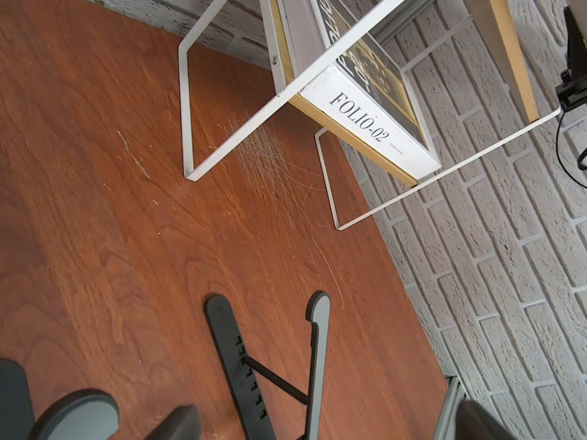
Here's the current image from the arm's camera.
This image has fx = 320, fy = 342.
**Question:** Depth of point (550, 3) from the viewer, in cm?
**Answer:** 54.1 cm

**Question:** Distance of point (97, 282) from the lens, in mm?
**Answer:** 282 mm

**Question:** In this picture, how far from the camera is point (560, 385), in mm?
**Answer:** 578 mm

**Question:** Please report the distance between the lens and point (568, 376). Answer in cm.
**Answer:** 56.7 cm

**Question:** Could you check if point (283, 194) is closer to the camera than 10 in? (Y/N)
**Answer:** N

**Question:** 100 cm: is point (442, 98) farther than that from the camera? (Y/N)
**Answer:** N

